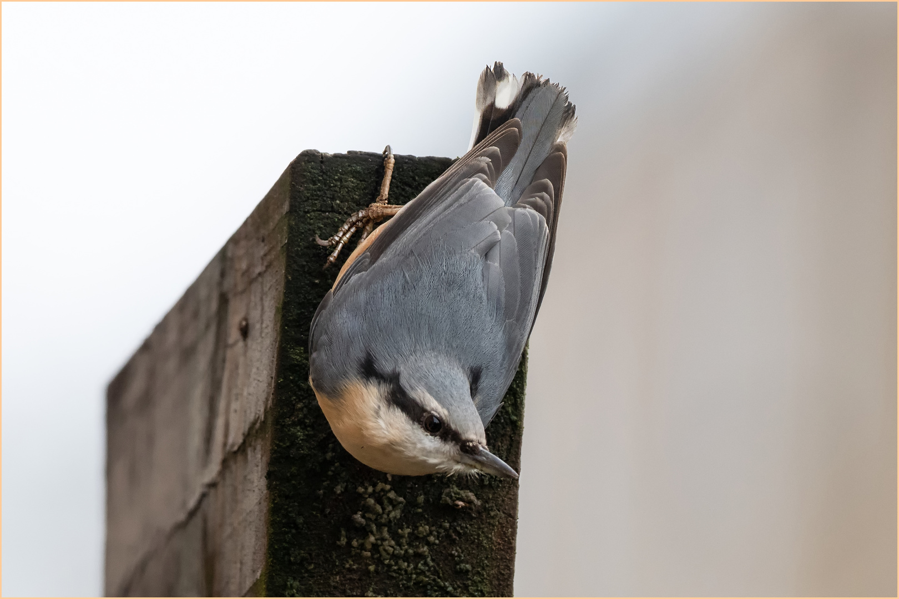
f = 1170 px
How much is the width of the bird? No need to be exact. Say it as you would aloud.
=> Six centimetres.
In this picture, how far from the camera is the bird? No need to be exact. Say it as you would aloud.
=> Thirty-two centimetres.
